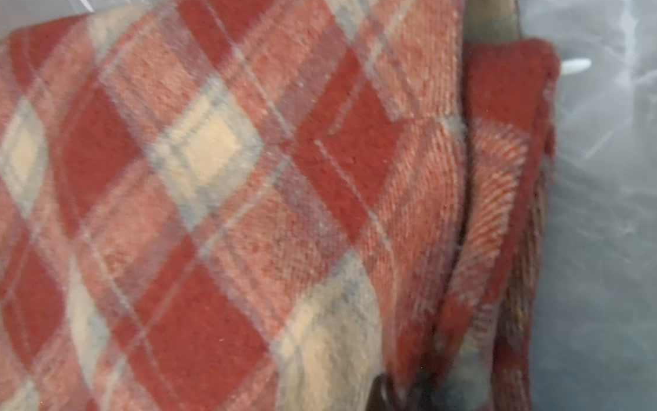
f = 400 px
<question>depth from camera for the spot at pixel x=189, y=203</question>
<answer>16.7 centimetres</answer>
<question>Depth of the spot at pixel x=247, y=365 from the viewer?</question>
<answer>15.1 centimetres</answer>
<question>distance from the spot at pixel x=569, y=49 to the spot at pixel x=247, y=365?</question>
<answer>14.9 centimetres</answer>
